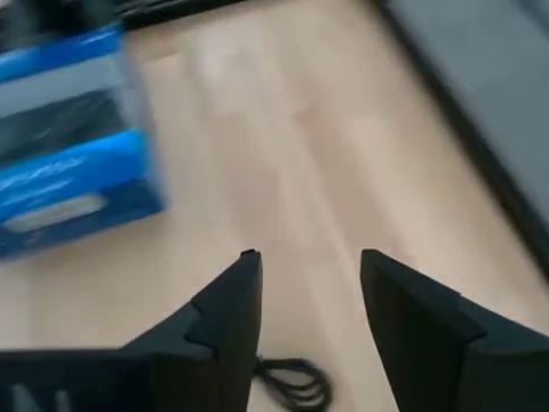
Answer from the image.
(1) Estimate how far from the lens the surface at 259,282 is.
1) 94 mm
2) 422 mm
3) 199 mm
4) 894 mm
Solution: 1
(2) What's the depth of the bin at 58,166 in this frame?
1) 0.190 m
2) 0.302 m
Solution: 2
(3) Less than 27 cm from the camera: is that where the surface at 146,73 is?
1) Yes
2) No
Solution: 2
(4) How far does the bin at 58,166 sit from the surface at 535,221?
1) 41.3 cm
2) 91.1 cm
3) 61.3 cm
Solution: 1
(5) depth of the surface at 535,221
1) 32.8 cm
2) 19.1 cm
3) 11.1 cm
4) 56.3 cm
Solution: 1
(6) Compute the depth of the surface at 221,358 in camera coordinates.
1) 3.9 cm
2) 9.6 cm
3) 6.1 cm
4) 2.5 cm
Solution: 3
